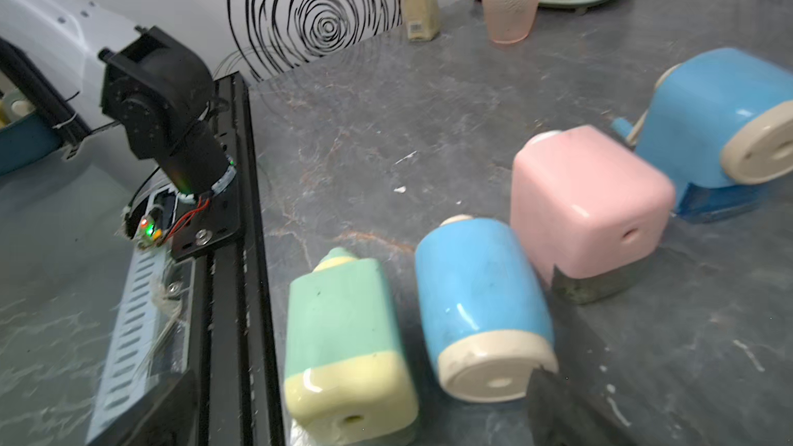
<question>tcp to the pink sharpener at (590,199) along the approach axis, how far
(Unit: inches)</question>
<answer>3.6 inches</answer>
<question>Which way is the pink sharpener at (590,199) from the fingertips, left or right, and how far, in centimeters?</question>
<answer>right: 11.3 centimeters</answer>
